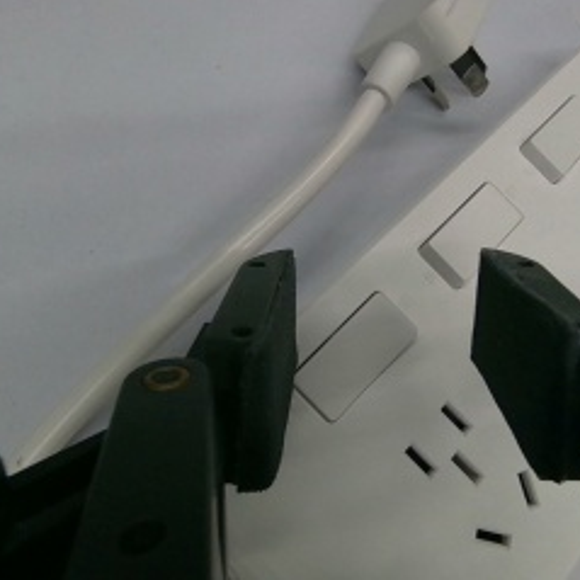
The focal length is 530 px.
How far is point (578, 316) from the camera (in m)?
0.078
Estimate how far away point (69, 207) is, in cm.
13.7
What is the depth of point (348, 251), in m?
0.152
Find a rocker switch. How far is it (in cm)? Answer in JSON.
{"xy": [355, 355], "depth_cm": 11.9}
